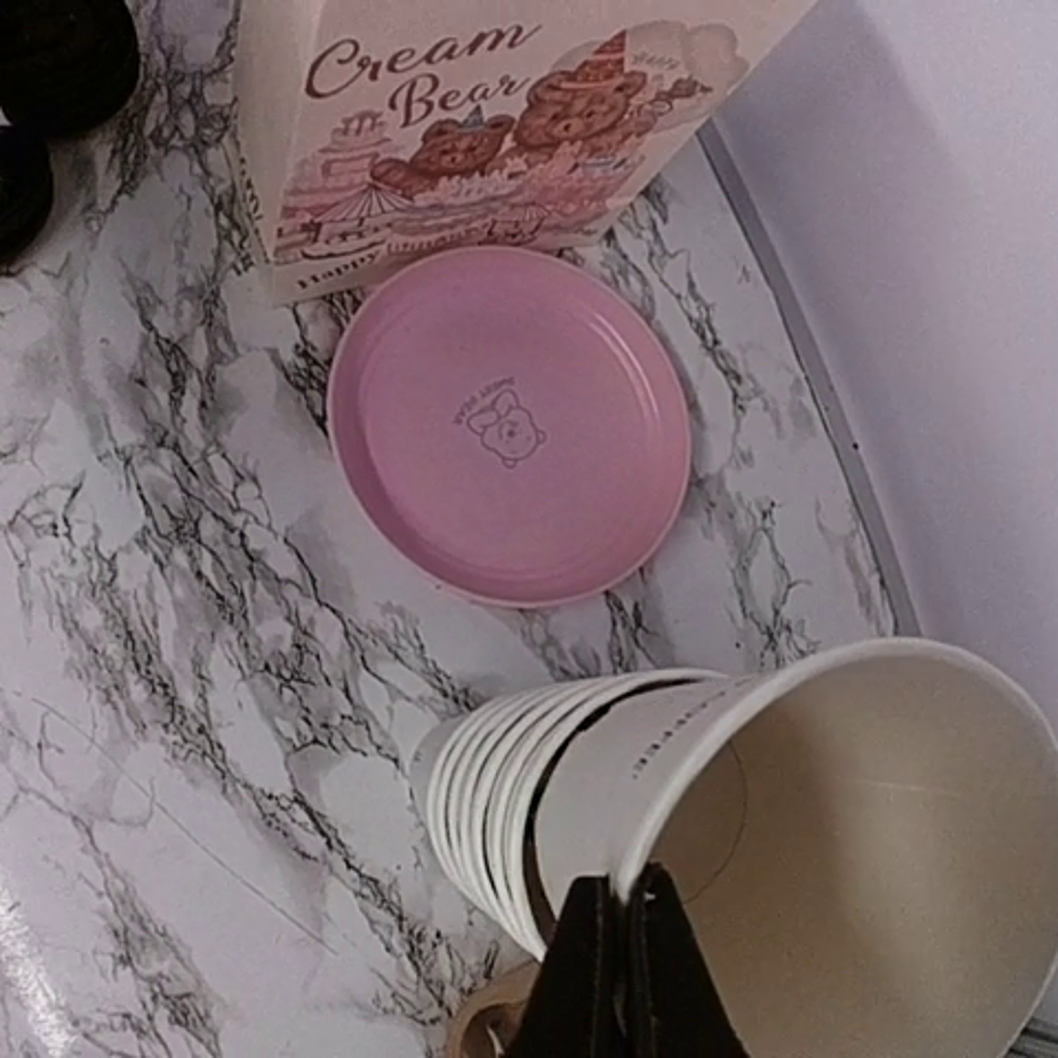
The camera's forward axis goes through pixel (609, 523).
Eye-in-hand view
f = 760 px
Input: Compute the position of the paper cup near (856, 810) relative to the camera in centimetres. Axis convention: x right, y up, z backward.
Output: (5.2, -6.0, -14.8)
